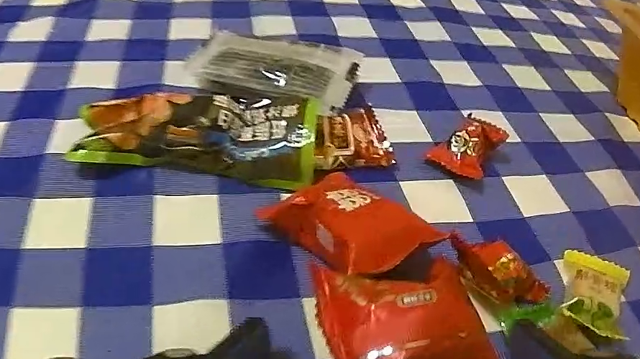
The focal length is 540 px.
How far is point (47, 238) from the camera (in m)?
0.179
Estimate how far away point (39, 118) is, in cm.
22.4
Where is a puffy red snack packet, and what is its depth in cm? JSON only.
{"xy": [392, 334], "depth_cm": 15.2}
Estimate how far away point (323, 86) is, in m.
0.263
